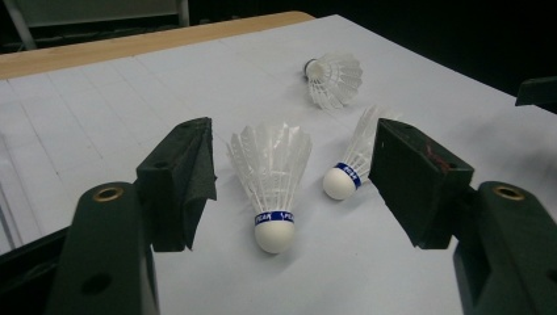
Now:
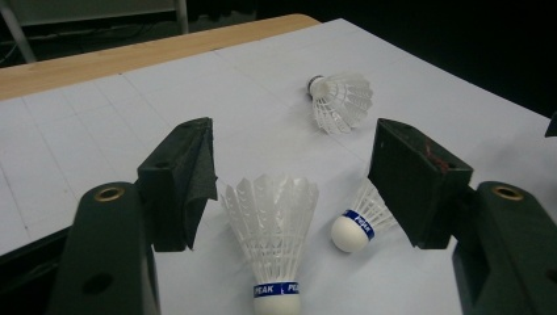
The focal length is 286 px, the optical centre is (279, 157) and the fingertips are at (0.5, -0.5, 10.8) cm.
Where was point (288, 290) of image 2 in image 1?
[284, 218]
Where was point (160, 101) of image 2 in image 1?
[170, 79]
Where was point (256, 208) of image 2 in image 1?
[258, 149]
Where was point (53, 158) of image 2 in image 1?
[76, 121]
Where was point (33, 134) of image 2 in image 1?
[58, 102]
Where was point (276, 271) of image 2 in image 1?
[274, 203]
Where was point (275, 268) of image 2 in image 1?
[273, 200]
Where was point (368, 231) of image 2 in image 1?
[355, 179]
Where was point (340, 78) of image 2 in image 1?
[333, 59]
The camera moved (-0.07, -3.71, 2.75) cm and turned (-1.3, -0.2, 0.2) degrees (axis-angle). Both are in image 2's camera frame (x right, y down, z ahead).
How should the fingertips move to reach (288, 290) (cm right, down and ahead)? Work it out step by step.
Same point in image 1: (284, 218)
Lens distortion: small
Without the rotation = (284, 218) rotated by (1.3, 0.2, -0.2) degrees = (285, 211)
Disparity in y = 211 - 290 = -79 px
Pixels from centre = 211 - 157 = 54 px
Depth = (focal length × move down - pixels from centre × move ahead) / disparity = (286 × (-3.71) - 54 × 2.75) / (-79) = (-1061.06 - 148.5) / (-79) = -1209.56 / (-79) = 15.3 cm
Right of the camera = (x - centre x) × depth / focal length = (288 - 279) × 15.3 / 286 = 0.5 cm
Down from the camera = (y - centre y) × depth / focal length = (290 - 157) × 15.3 / 286 = 7.1 cm
From the fingertips = (right, down, depth) - fingertips = (0.5, 7.1, 15.3) - (0.5, -0.5, 10.8) = (0.0, 7.6, 4.5) cm
Would closing now pinch that exact spot? no
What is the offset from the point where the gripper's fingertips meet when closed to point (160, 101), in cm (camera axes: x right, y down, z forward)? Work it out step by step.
Same point in image 1: (170, 79)
Lens distortion: small
Without the rotation = (170, 79) rotated by (1.3, 0.2, -0.2) degrees = (170, 72)
Disparity in y = 72 - 101 = -29 px
Pixels from centre = 72 - 157 = -85 px
Depth = (focal length × move down - pixels from centre × move ahead) / disparity = (286 × (-3.71) - (-85) × 2.75) / (-29) = (-1061.06 - (-233.75)) / (-29) = -827.31 / (-29) = 28.5 cm
Right of the camera = (x - centre x) × depth / focal length = (160 - 279) × 28.5 / 286 = -11.9 cm
Down from the camera = (y - centre y) × depth / focal length = (101 - 157) × 28.5 / 286 = -5.6 cm
From the fingertips = (right, down, depth) - fingertips = (-11.9, -5.6, 28.5) - (0.5, -0.5, 10.8) = (-12.4, -5.1, 17.7) cm
Would closing now pinch that exact spot? no
